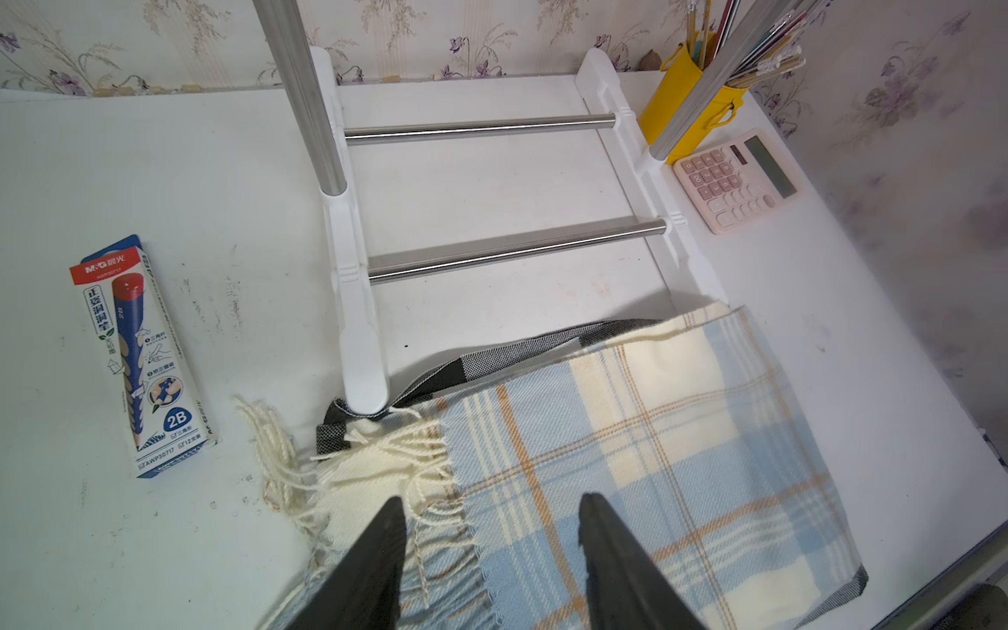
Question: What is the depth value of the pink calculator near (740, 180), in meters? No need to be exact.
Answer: ~0.49 m

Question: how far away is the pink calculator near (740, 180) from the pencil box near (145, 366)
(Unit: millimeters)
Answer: ~689 mm

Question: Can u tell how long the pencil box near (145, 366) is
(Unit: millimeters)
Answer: ~188 mm

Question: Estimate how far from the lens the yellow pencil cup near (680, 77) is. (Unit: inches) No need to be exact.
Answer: ~17 in

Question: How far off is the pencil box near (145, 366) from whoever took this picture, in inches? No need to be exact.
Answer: ~11 in

